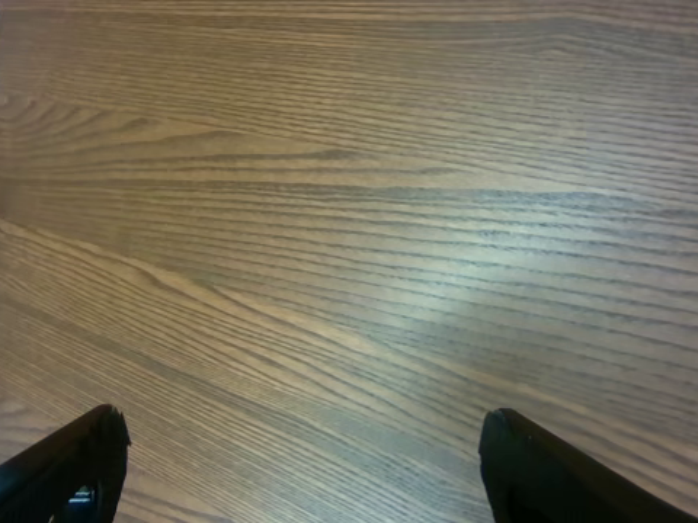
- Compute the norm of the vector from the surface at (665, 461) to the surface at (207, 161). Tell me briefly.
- I'd say 13.9 in.
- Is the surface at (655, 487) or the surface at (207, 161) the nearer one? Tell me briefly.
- Pretty sure it's the surface at (655, 487).
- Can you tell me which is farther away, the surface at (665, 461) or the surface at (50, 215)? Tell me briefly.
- The surface at (50, 215) sits farther back.
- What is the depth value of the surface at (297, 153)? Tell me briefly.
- Looks like 13.6 in.
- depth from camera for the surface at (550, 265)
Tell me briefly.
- About 11.5 in.
